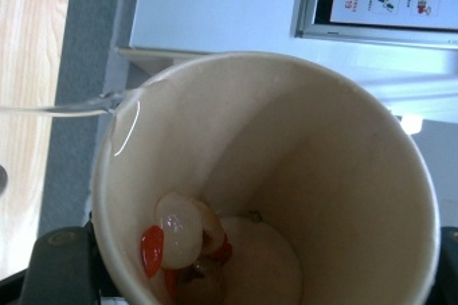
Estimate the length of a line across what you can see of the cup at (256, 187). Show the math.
True size ≈ 7.7 cm
Edge pixels: (93, 187), (431, 187)
Size in the image = 431 - 93 = 338 px
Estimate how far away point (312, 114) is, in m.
0.096
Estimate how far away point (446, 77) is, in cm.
124.1
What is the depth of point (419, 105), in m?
1.559
